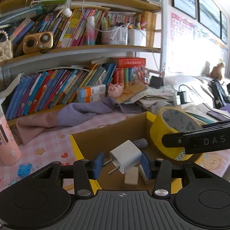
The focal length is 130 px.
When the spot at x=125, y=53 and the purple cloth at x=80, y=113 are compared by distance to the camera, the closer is the purple cloth at x=80, y=113.
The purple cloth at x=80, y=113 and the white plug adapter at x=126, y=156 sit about 490 millimetres from each other.
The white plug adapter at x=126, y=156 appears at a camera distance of 131 millimetres.
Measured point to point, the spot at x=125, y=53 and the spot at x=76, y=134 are 855 millimetres apart.
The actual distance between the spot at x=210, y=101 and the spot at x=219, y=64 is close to 931 millimetres.
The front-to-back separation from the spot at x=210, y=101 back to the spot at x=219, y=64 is 275 millimetres.
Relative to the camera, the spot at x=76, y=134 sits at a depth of 302 millimetres.
